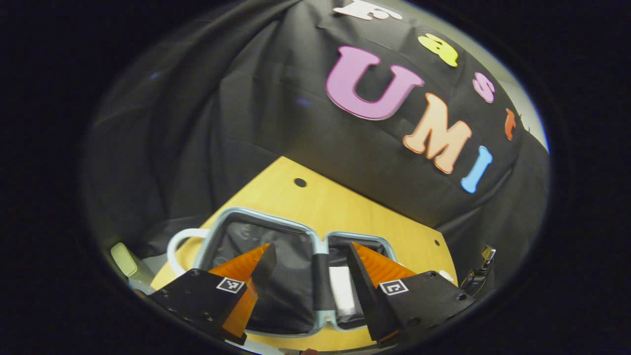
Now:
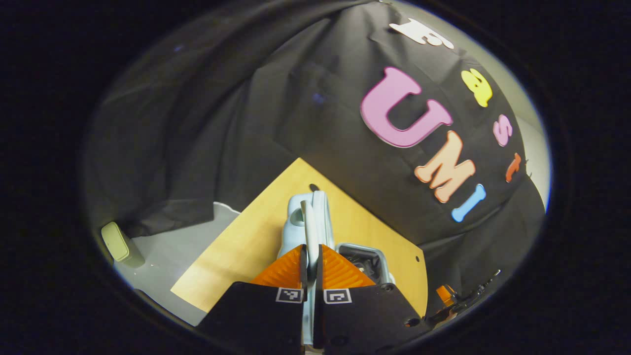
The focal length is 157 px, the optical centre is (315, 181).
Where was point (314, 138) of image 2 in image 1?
[291, 133]
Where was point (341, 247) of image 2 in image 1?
[331, 237]
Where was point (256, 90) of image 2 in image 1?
[226, 100]
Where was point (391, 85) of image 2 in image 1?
[349, 62]
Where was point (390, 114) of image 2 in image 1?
[357, 88]
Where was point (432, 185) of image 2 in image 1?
[428, 155]
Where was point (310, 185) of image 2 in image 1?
[296, 180]
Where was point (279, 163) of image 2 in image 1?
[265, 166]
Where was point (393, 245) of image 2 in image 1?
[403, 232]
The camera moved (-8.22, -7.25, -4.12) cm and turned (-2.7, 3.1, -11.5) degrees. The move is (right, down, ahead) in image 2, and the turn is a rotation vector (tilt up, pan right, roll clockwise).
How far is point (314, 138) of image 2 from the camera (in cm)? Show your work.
Same point in image 1: (291, 133)
Lens distortion: too large to triangulate
Depth by eye: about 66.7 cm
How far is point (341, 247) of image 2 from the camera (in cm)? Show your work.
Same point in image 1: (331, 237)
Lens distortion: too large to triangulate
Depth by eye: about 40.5 cm
